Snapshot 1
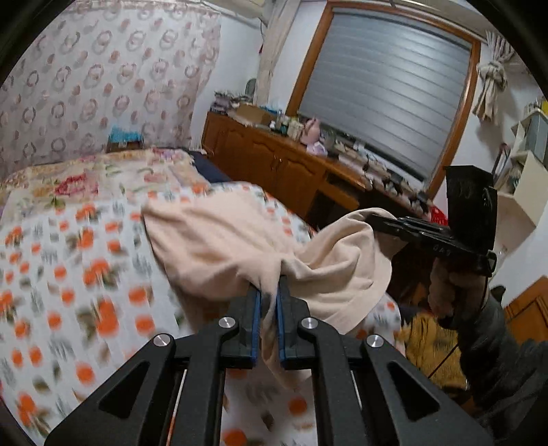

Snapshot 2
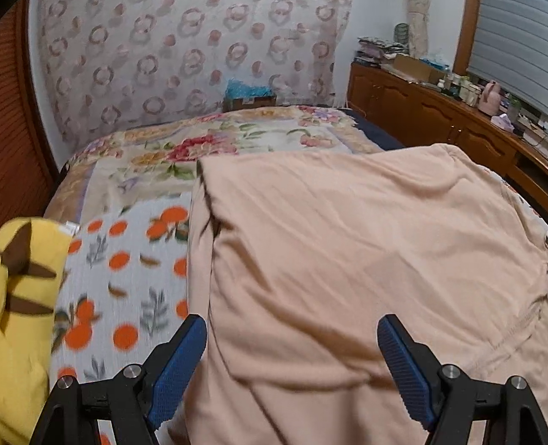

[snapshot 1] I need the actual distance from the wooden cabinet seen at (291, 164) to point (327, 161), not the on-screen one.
0.25 m
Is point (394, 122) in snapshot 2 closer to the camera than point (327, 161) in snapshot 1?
Nope
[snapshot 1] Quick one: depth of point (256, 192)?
0.51 m
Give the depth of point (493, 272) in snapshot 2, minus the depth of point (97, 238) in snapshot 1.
-0.05 m
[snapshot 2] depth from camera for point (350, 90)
1.95 m
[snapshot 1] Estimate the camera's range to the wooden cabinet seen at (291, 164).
1.44 m
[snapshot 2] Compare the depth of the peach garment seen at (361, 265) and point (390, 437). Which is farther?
The peach garment seen at (361, 265)
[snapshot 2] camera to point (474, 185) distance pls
0.29 m
